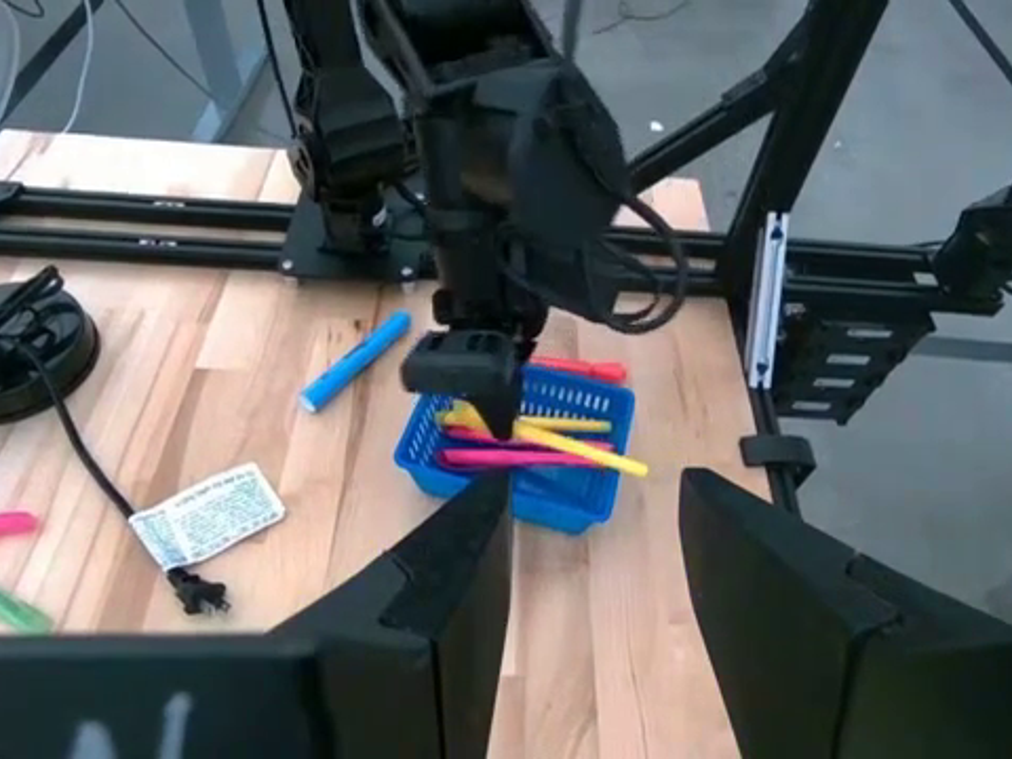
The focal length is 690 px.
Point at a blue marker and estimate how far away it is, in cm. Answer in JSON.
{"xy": [315, 397], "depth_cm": 54.0}
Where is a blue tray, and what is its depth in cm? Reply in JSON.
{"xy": [563, 494], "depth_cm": 51.0}
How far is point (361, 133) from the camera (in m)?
0.531
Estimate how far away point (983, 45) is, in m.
2.946
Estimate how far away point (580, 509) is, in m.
0.461
